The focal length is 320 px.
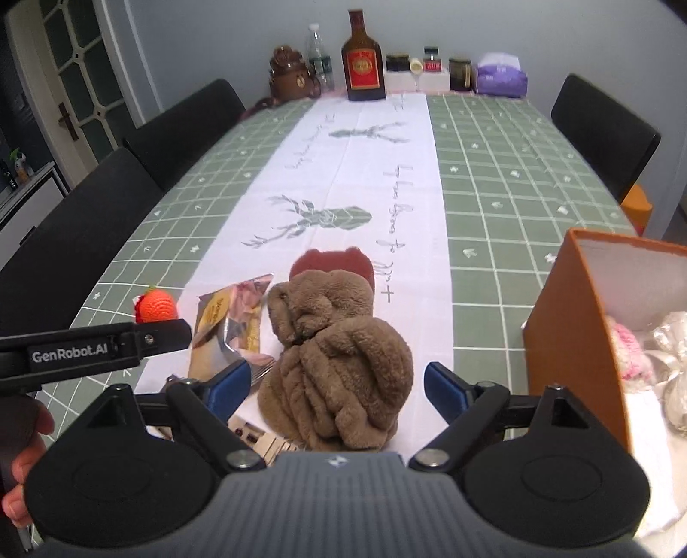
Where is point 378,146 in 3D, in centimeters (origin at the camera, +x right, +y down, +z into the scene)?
(6.7, -24.6, 51.2)

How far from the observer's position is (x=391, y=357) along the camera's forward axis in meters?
0.149

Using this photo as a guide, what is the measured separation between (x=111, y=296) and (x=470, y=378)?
441 millimetres

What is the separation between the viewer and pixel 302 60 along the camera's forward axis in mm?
746

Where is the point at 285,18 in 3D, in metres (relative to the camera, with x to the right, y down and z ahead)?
(-0.156, -0.776, 0.669)

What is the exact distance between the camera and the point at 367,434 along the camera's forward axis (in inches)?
6.63

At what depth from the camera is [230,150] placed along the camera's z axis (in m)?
0.606

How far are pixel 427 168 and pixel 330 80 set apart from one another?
1.868ft

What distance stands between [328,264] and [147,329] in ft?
0.568

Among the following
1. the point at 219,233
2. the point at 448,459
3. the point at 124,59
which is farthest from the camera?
the point at 124,59

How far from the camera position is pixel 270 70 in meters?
0.761

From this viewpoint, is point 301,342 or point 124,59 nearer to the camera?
point 301,342

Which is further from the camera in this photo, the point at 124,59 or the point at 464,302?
the point at 124,59

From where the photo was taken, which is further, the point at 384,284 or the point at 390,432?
the point at 384,284

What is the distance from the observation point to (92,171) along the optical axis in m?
0.411

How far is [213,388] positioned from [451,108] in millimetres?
754

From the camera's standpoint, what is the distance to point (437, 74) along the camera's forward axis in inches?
27.08

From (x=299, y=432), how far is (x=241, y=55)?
3.402 feet

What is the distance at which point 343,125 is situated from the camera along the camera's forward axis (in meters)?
0.602

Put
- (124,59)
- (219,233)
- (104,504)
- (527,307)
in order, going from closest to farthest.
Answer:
1. (104,504)
2. (527,307)
3. (219,233)
4. (124,59)

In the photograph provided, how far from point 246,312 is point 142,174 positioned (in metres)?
0.436

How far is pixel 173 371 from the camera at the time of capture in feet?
0.897

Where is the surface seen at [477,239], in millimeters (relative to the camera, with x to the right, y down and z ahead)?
(153, -55, 333)
